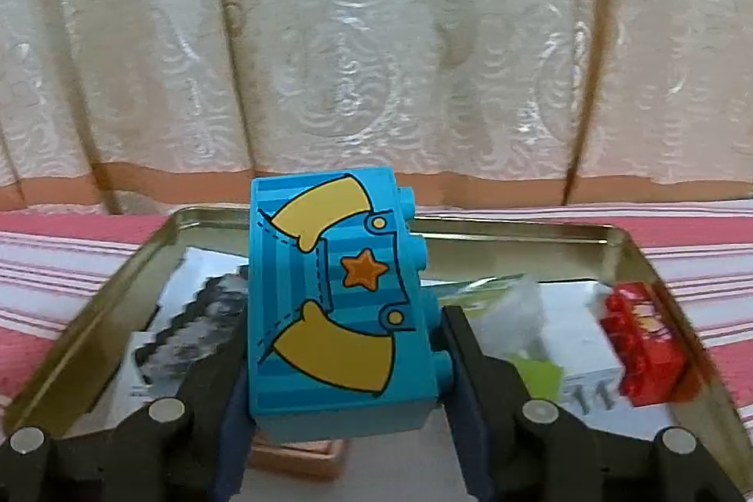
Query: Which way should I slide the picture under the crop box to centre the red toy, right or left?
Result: Left
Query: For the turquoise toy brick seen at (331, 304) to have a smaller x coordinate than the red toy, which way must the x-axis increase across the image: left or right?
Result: Right
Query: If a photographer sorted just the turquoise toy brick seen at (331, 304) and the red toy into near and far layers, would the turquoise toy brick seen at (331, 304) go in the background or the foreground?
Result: The foreground
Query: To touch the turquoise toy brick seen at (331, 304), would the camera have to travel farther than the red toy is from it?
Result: No
